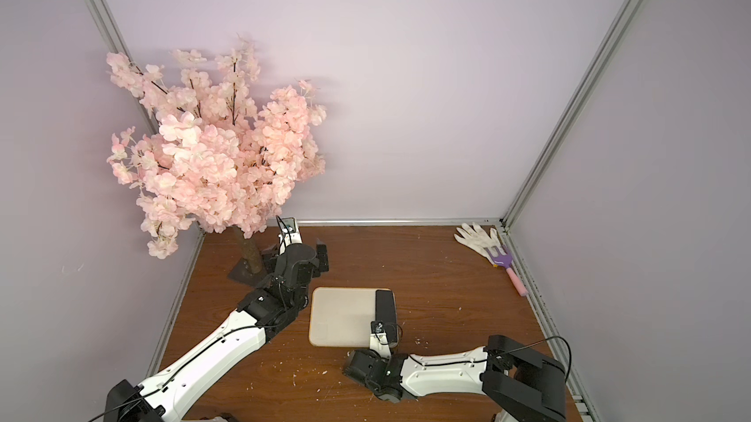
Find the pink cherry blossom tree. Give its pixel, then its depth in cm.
(214, 145), 55.8 cm
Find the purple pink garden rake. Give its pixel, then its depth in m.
(504, 259), 1.111 m
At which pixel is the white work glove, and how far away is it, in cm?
(474, 238), 117.9 cm
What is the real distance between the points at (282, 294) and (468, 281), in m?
0.75
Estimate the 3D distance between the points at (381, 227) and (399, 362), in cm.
66.6
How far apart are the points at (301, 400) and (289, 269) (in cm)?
46.6
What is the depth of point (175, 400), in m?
0.42
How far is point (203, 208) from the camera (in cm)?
68.2
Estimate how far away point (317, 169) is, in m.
0.87
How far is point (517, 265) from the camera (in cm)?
113.5
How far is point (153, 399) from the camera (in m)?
0.42
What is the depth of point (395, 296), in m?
1.02
